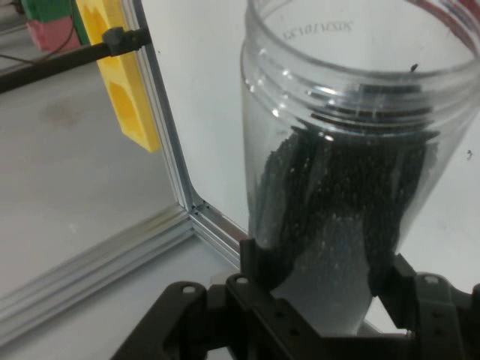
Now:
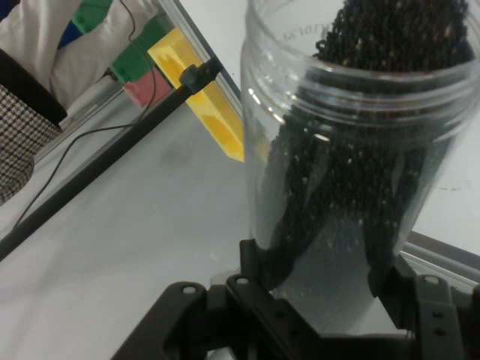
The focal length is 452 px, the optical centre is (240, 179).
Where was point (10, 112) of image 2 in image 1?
out of view
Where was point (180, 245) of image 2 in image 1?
[39, 205]
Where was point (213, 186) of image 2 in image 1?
[95, 157]
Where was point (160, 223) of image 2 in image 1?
[23, 177]
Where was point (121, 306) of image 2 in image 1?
out of view
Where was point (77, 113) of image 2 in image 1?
out of view
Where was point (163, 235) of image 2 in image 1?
[22, 189]
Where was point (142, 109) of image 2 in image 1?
[43, 53]
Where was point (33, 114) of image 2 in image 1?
out of view
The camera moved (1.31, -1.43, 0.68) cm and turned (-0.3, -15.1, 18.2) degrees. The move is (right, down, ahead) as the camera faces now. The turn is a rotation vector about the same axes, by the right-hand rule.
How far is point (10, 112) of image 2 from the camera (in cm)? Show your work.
Same point in image 1: out of view, so can't triangulate
Depth by eye ≈ 169.9 cm
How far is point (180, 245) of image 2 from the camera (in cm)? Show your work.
Same point in image 1: (39, 205)
Lens distortion: small
Corrected for the turn = (39, 205) rotated by (0.3, 15.1, -18.2) degrees = (184, 240)
Disparity in y = 240 - 245 = -5 px, too small to triangulate
Depth by eye ≈ 125.6 cm
